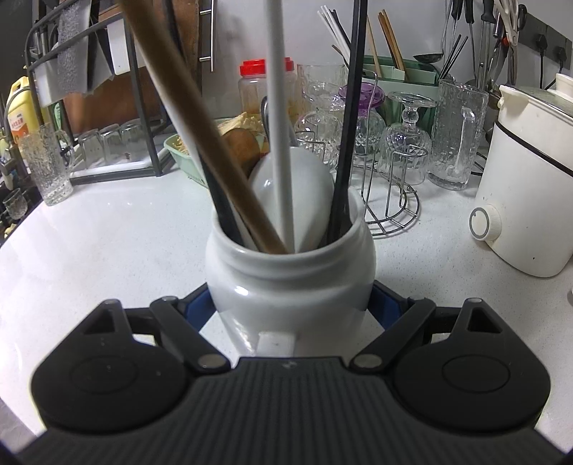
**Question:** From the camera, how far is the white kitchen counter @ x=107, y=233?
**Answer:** About 0.298 metres.

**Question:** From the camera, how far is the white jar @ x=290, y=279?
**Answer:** About 0.084 metres.

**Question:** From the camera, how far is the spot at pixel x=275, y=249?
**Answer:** About 0.088 metres.

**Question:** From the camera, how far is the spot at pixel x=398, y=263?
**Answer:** About 0.241 metres.

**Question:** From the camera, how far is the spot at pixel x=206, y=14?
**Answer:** About 0.351 metres.

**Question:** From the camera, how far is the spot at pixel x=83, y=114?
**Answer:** About 0.418 metres.

